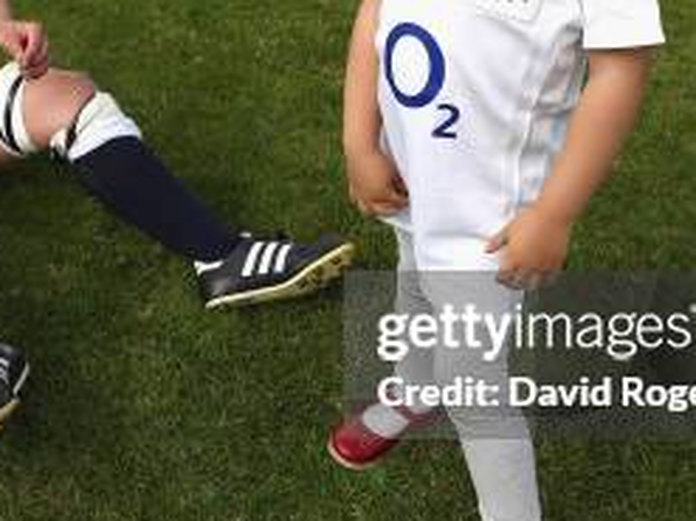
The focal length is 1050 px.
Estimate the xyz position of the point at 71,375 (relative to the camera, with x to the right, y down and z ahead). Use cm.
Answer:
(-68, 28, 253)

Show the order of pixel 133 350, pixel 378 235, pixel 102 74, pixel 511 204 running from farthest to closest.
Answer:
pixel 102 74
pixel 378 235
pixel 133 350
pixel 511 204

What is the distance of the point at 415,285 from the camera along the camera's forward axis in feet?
6.98

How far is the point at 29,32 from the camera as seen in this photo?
8.49 feet

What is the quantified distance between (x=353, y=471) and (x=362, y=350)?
1.31ft

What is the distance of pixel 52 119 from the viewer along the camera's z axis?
266cm

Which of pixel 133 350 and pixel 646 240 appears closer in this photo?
pixel 133 350

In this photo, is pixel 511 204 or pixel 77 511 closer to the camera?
pixel 511 204

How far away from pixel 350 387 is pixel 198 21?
230cm

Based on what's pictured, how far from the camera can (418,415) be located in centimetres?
239

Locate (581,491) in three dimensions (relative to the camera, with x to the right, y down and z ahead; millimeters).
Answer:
(484, 484, 2394)

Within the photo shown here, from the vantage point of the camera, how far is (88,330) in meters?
2.67

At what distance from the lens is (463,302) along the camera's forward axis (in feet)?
6.06

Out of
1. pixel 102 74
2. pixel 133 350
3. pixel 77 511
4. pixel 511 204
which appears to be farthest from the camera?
pixel 102 74

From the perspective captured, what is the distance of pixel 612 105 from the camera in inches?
62.2

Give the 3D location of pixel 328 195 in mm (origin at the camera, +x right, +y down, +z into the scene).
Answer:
(-67, -205, 3290)

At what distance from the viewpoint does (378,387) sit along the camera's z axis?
2457 mm

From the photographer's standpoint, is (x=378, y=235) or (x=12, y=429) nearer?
(x=12, y=429)

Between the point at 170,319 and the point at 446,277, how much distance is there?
1.07 m

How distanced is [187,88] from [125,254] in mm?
1106

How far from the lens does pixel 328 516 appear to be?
2250 mm

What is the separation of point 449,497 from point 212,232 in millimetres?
897

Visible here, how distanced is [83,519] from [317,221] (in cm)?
128
